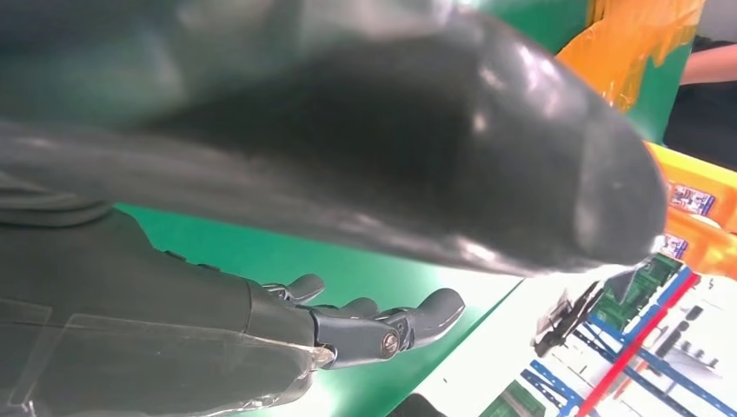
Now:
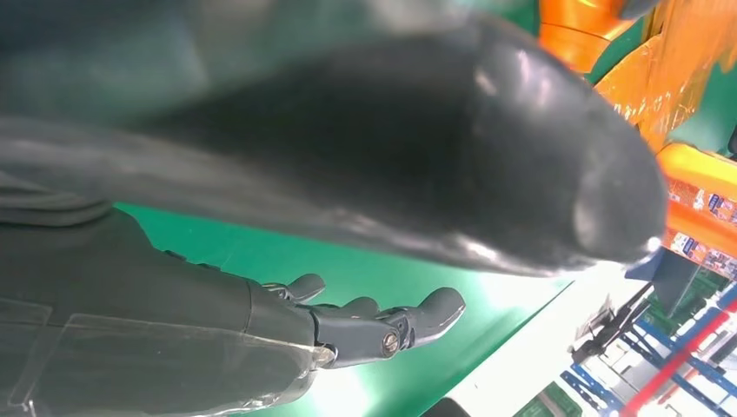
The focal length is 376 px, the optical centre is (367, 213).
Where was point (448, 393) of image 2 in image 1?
[417, 389]
